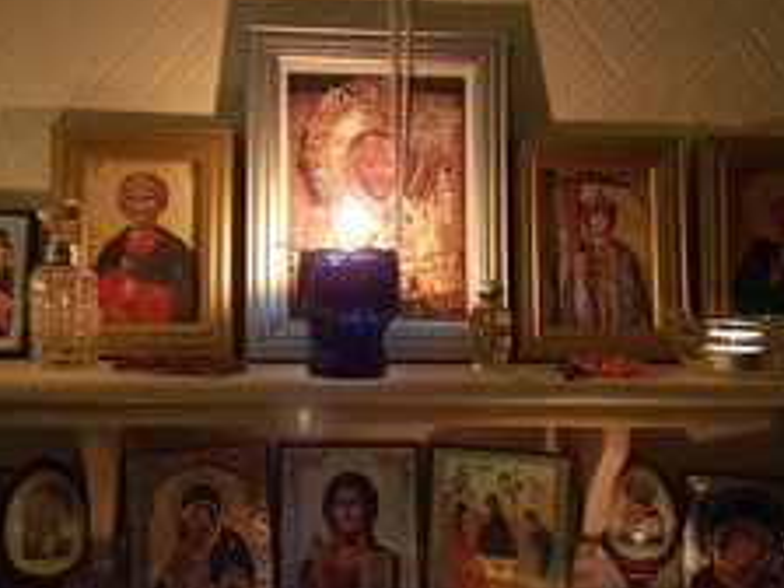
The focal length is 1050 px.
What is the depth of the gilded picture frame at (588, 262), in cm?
78.0
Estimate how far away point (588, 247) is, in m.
0.770
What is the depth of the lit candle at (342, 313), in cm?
65.9
